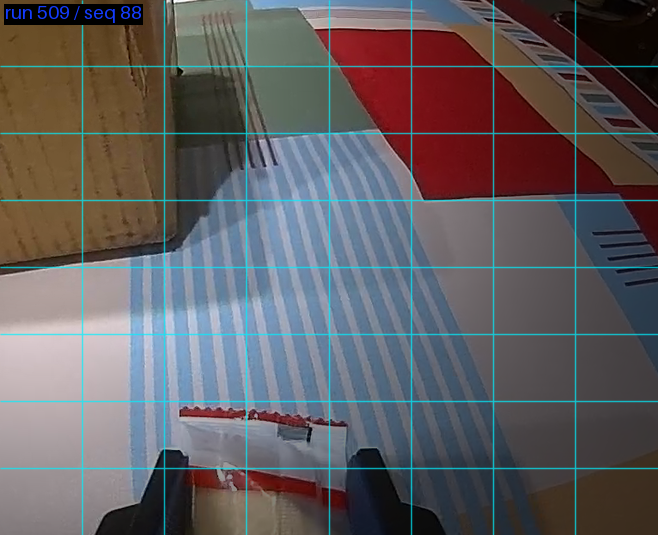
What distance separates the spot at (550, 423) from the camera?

5.5 inches

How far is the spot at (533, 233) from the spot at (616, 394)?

2.8 inches

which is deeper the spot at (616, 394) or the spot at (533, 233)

the spot at (533, 233)

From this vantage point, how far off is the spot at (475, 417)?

5.5 inches

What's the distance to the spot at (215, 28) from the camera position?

12.7 inches

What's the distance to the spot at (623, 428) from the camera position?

5.5 inches

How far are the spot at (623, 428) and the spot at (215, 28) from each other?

12.6 inches

